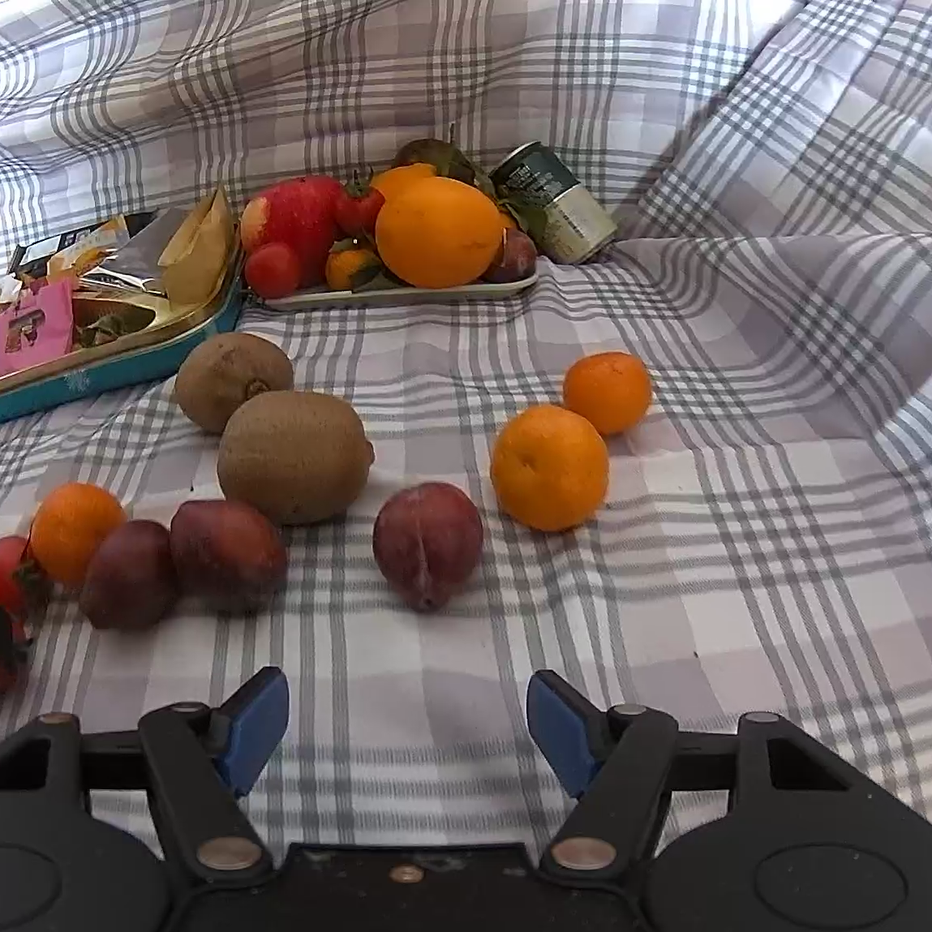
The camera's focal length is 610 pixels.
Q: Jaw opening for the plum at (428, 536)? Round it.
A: about 0.04 m
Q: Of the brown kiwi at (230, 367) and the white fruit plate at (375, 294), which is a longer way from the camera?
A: the white fruit plate
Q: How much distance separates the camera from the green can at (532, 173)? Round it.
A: about 0.38 m
